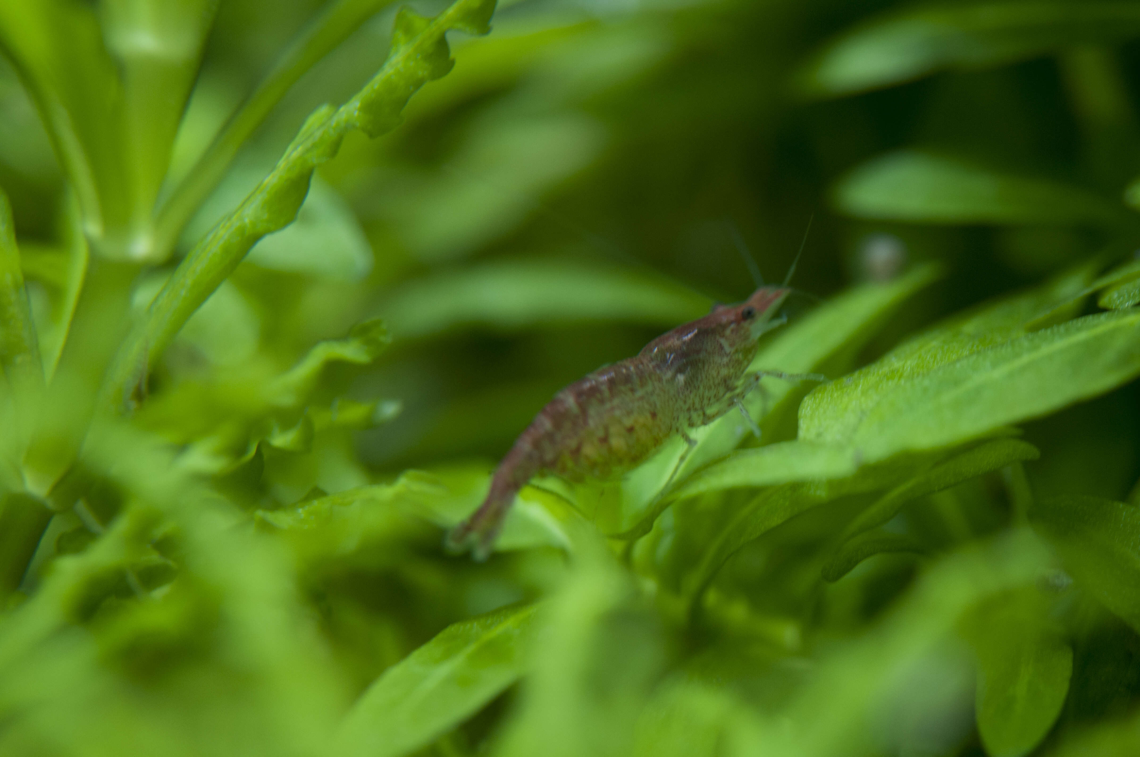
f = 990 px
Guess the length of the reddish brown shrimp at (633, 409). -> 2.2 cm.
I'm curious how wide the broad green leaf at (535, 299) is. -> 0.5 cm.
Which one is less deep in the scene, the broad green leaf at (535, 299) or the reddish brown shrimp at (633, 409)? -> The reddish brown shrimp.
